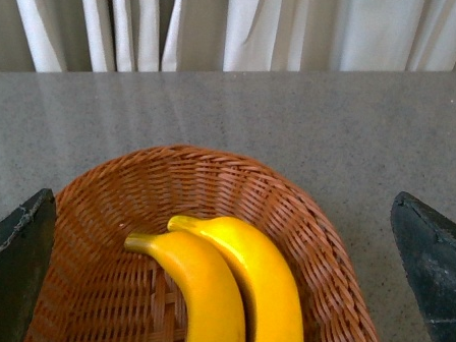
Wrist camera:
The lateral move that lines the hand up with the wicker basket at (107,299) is 74 millimeters to the left.
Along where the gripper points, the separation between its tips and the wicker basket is 125 millimeters.
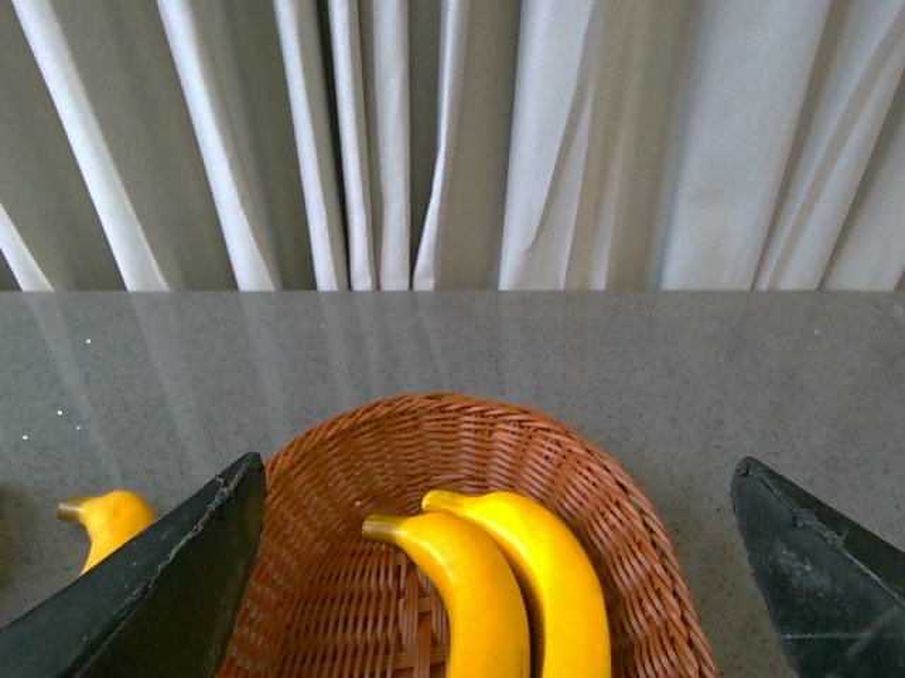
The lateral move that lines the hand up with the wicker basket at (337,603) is 74 millimeters to the left.
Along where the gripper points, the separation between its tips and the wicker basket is 127 millimeters.
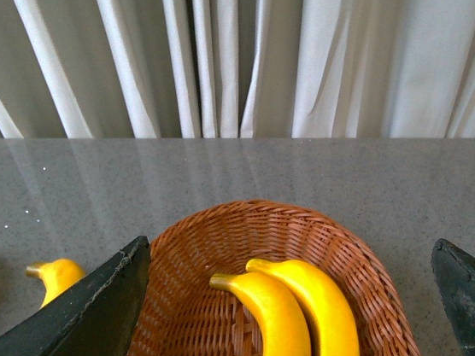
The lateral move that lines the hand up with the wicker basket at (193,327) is 75 millimeters to the left.
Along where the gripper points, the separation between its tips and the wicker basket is 128 millimeters.
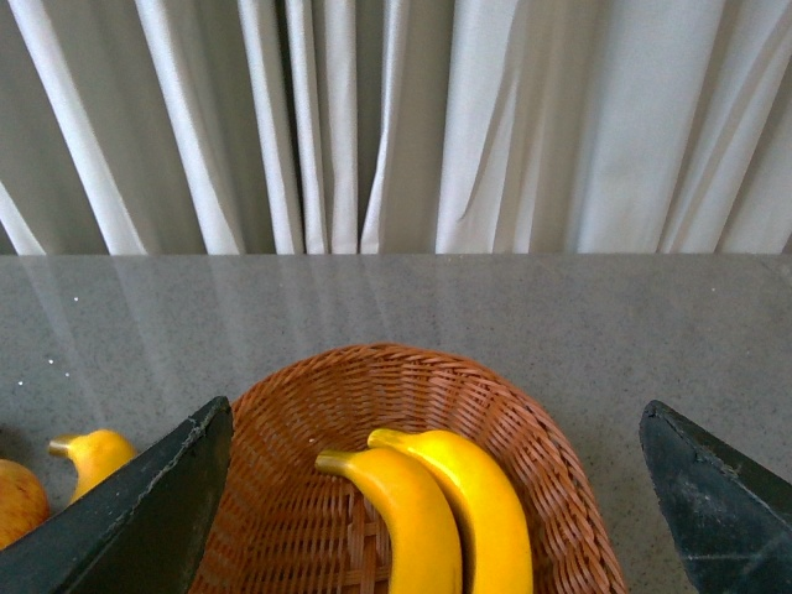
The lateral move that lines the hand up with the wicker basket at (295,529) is 74 millimeters to the left.
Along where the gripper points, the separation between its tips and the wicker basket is 127 millimeters.
